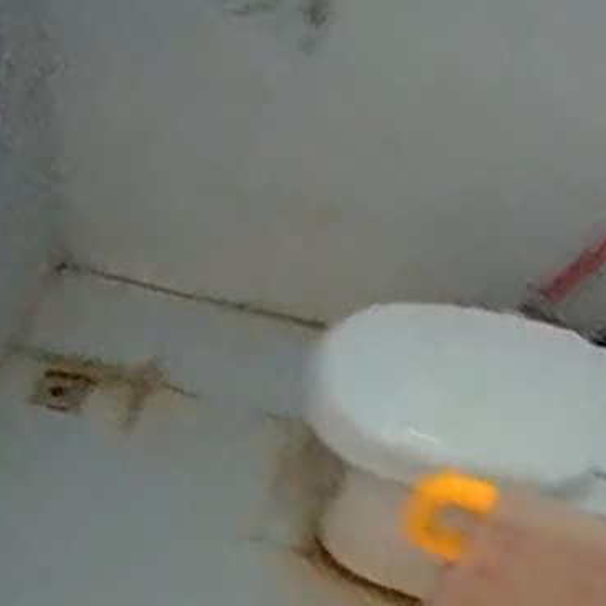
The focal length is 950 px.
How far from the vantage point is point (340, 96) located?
5.684ft

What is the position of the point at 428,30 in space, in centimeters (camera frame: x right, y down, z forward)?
(20.6, -45.2, 168.5)

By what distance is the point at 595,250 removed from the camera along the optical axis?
1.78 metres

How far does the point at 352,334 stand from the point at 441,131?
429 mm

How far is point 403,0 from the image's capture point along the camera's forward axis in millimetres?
1631

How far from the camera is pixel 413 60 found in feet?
5.62

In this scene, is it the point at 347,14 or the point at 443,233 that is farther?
the point at 443,233

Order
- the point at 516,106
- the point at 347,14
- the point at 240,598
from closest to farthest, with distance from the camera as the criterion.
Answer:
the point at 240,598 < the point at 347,14 < the point at 516,106

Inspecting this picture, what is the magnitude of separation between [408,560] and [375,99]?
0.82 m

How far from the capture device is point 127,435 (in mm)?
1859

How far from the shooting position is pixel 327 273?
1.97 meters

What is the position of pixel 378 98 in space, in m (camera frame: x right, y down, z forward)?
(0.130, -0.357, 1.749)

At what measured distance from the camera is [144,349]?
184.4 centimetres

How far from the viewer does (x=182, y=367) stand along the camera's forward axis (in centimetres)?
189.7

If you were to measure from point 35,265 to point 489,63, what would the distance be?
2.821 feet

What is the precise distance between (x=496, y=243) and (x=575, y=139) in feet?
0.83

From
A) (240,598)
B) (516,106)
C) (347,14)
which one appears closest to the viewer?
(240,598)

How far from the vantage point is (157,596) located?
4.353 ft

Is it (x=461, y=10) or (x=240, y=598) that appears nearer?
(x=240, y=598)

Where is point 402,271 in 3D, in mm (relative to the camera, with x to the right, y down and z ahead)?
(195, -59, 1940)

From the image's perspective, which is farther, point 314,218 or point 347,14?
point 314,218

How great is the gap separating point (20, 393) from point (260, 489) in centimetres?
48.0

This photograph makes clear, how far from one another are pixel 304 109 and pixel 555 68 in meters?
0.44
